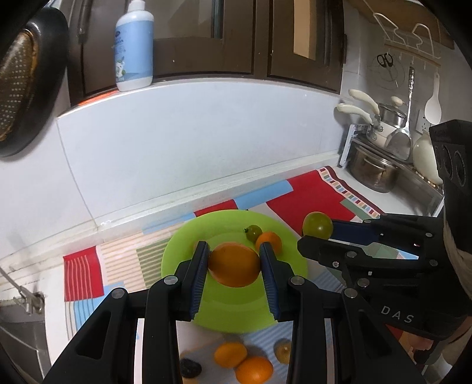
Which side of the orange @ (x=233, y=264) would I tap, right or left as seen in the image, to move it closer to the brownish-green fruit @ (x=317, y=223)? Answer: Left.
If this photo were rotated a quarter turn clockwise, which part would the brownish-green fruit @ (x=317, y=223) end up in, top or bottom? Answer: Bottom.
